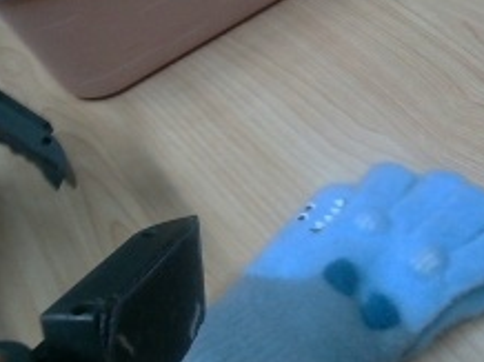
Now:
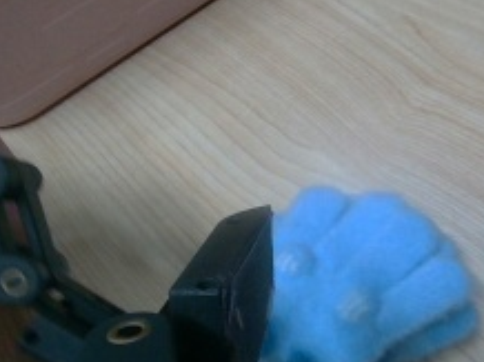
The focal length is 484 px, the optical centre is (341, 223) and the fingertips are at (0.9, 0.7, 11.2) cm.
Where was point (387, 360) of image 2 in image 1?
[453, 308]
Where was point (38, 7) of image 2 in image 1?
out of view
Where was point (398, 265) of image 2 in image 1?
[463, 230]
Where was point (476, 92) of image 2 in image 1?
out of view
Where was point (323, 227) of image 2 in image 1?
[394, 196]
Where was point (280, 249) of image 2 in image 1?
[358, 211]
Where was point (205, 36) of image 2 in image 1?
[277, 29]
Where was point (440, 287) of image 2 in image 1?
out of view
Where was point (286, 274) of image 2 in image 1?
[366, 231]
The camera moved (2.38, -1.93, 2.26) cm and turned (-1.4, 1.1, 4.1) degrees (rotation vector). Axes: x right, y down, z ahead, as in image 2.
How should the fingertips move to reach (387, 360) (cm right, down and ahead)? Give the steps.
In image 1: (453, 308)
Lens distortion: small
Without the rotation = (453, 308) rotated by (1.4, -1.1, -4.1) degrees = (448, 288)
Parallax in y = 288 - 360 = -72 px
Pixels from centre = 288 - 223 = 65 px
Depth = (focal length * move down - pixels from centre * move ahead) / parallax = (484 * (-1.93) - 65 * 2.26) / (-72) = (-934.12 - 146.9) / (-72) = -1081.02 / (-72) = 15.0 cm
Right of the camera = (x - centre x) * depth / focal length = (387 - 341) * 15.0 / 484 = 1.4 cm
Down from the camera = (y - centre y) * depth / focal length = (360 - 223) * 15.0 / 484 = 4.2 cm
From the fingertips = (right, down, depth) - fingertips = (1.4, 4.2, 15.0) - (0.9, 0.7, 11.2) = (0.5, 3.5, 3.8) cm
Between the fingers? no
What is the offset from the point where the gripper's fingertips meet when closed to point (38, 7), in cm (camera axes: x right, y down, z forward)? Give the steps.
In image 1: out of view, so can't triangulate
Depth ≈ 23.3 cm
Right of the camera ≈ -14.7 cm
Down from the camera ≈ -10.5 cm
From the fingertips = (right, down, depth) - fingertips = (-14.7, -10.5, 23.3) - (0.9, 0.7, 11.2) = (-15.6, -11.2, 12.1) cm
Between the fingers? no
